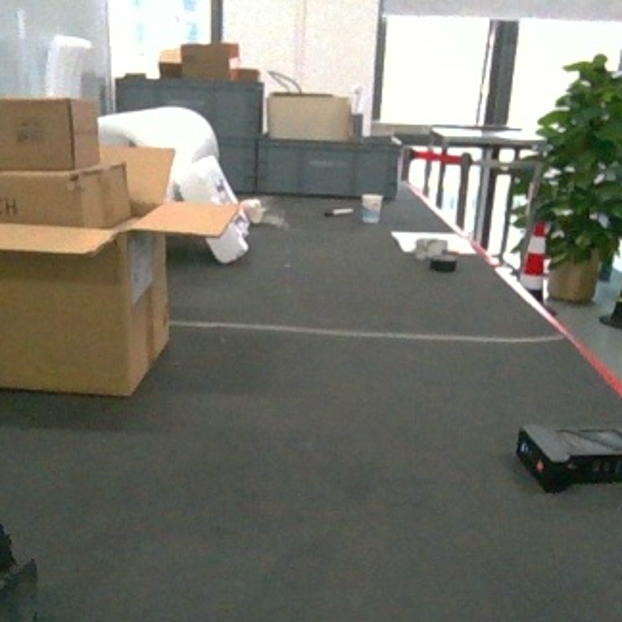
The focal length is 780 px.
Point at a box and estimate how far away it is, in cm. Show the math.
Position in the image: (39, 133)
Edges: (43, 98), (43, 169)
Size in pixels = 169 - 98 = 71 px
True size ≈ 9.5 cm
Distance = focal length · true size / size in pixels = 780 · 9.5 / 71 = 104.4 cm
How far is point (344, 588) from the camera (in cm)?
73.9
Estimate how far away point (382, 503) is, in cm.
88.8
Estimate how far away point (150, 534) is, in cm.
81.3
